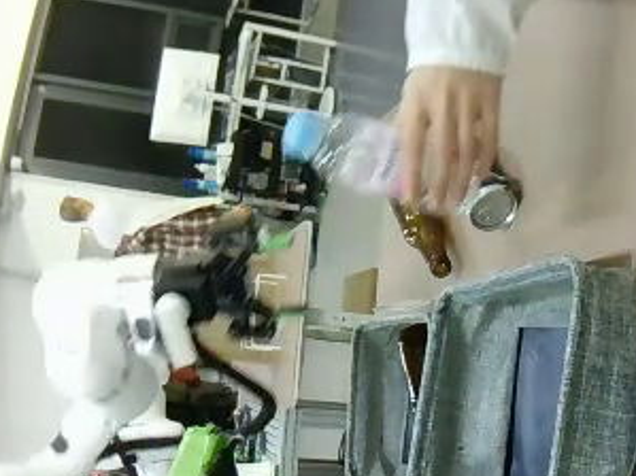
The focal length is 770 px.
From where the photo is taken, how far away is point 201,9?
545.0 cm

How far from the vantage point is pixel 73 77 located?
535.3 cm

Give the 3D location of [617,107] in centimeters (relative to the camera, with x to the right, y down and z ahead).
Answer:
(26.2, -11.6, 63.9)

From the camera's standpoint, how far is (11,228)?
17.339ft

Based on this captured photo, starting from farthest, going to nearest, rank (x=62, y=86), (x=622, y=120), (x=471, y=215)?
1. (x=62, y=86)
2. (x=471, y=215)
3. (x=622, y=120)

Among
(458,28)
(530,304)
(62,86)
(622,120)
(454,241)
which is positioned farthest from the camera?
(62,86)

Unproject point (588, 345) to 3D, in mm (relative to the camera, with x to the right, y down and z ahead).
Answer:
(177, 72, 485)

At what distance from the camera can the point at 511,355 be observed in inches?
29.22

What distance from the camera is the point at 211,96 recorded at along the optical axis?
15.718ft

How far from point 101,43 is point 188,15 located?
2.185ft

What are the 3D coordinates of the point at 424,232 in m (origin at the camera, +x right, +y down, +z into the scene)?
(0.132, -0.007, 0.963)

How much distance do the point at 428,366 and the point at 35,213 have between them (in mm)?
5041

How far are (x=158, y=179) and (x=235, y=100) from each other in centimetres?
107.7

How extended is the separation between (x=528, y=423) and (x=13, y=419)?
5249mm

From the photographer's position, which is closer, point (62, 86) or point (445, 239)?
point (445, 239)

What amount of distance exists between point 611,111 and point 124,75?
5147mm

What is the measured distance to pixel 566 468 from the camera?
0.468 m

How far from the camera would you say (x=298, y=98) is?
479.2 cm

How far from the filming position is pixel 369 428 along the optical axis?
3.424 ft

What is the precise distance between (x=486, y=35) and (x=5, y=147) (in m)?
5.027

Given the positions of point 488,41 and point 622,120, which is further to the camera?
point 622,120

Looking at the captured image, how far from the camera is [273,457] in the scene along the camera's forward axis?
2.375 m
